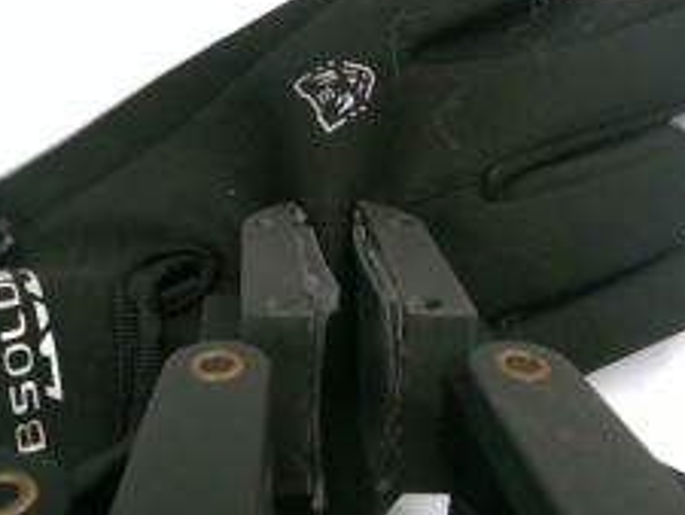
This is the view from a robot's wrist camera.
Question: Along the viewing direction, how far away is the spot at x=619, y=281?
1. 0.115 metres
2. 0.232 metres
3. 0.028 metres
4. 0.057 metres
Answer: 1

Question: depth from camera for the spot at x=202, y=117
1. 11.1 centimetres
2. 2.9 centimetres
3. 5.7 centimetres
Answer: 1

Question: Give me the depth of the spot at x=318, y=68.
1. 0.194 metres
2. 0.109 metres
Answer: 2

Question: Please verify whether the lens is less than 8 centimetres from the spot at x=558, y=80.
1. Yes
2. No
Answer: 2

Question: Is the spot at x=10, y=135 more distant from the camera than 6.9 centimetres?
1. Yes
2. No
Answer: 1

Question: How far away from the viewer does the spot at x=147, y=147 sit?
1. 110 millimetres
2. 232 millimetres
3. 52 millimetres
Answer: 1

